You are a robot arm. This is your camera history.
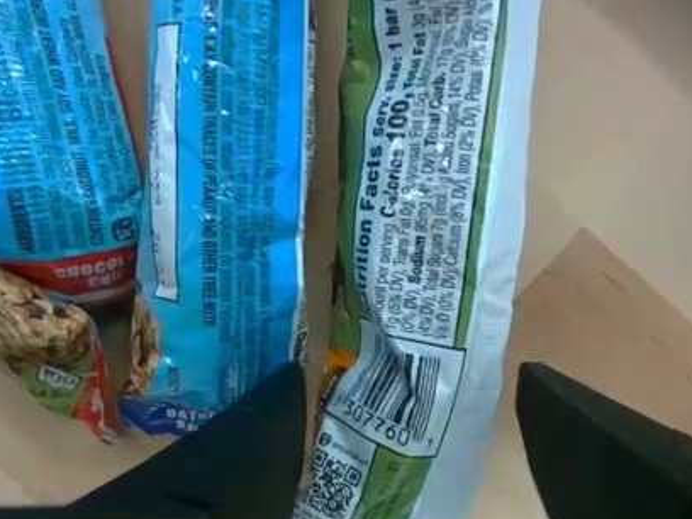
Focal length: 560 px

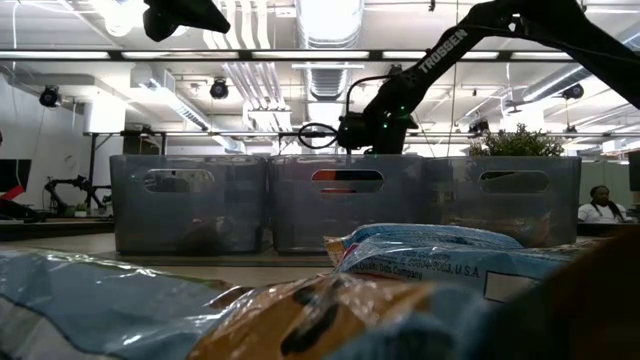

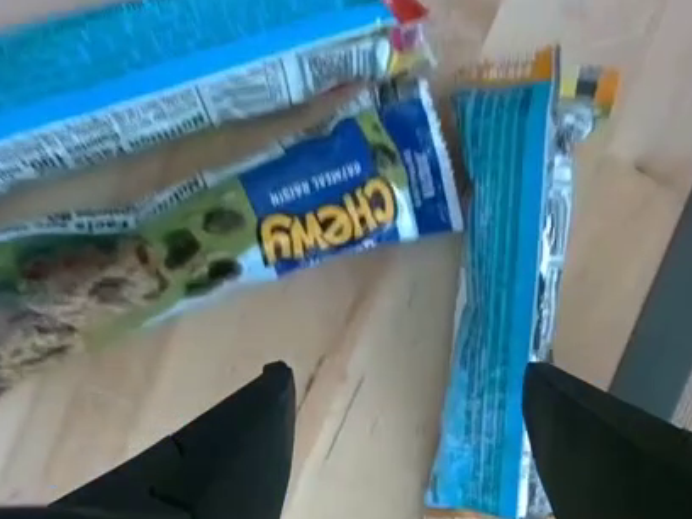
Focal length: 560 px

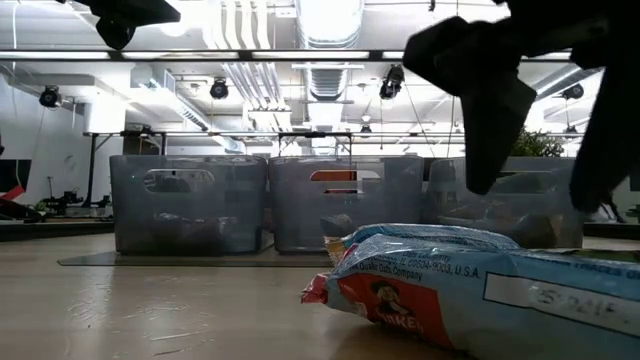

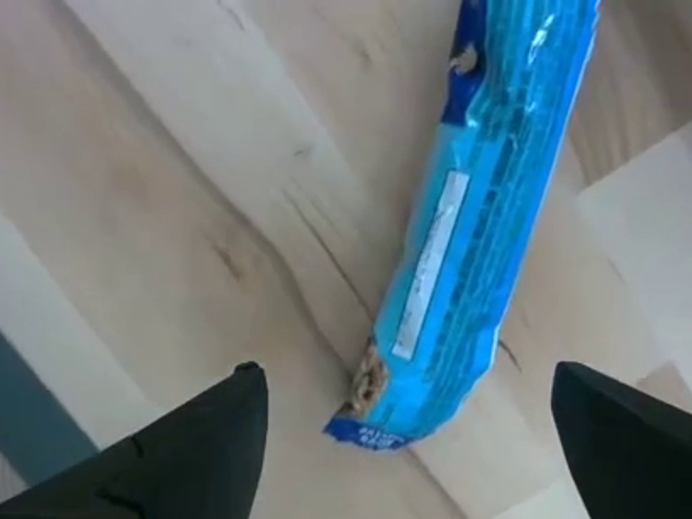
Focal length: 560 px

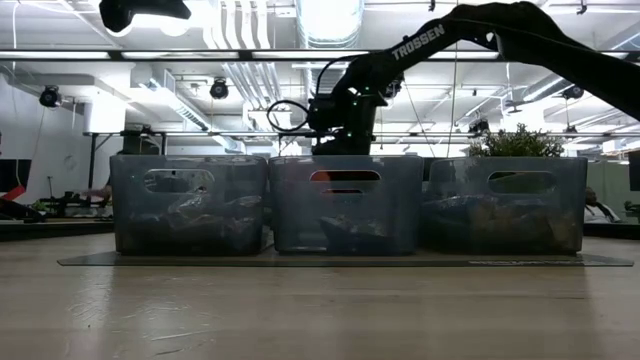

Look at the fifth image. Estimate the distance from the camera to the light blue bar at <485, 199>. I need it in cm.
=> 12.3
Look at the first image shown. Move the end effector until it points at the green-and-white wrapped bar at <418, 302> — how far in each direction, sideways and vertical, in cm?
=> 0.3 left and 2.3 up
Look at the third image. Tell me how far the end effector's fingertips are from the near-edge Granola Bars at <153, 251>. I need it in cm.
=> 6.3
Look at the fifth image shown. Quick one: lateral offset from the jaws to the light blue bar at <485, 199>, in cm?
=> 1.5 right
